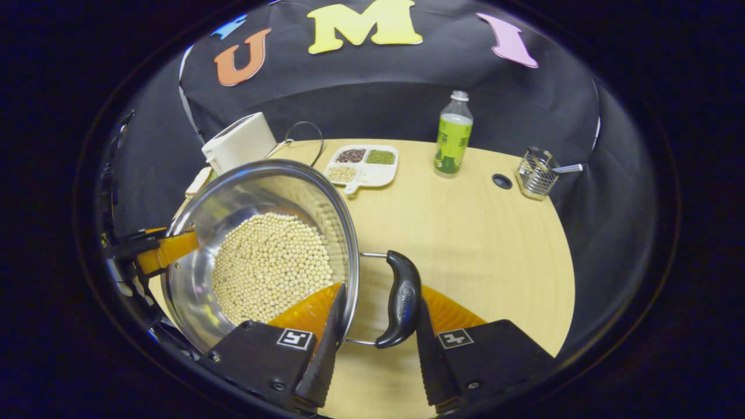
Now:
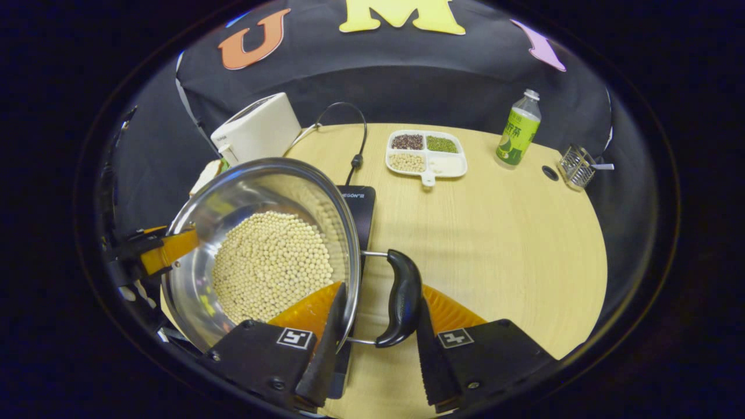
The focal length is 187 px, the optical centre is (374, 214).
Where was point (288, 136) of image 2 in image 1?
[264, 150]
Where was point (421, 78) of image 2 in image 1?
[380, 95]
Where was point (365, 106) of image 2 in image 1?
[329, 124]
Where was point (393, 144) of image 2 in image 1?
[338, 158]
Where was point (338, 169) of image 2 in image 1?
hidden
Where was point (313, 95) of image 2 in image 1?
[290, 112]
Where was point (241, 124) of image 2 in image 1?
[226, 139]
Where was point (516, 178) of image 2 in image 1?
[451, 186]
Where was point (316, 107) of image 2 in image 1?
[292, 124]
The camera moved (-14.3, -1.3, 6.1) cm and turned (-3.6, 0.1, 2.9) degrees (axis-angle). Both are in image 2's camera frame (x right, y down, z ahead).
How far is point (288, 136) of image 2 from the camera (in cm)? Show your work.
Same point in image 1: (264, 150)
Lens distortion: too large to triangulate
Estimated depth ≈ 41.1 cm
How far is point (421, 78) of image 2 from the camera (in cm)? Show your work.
Same point in image 1: (380, 95)
Lens distortion: too large to triangulate
Estimated depth ≈ 39.4 cm
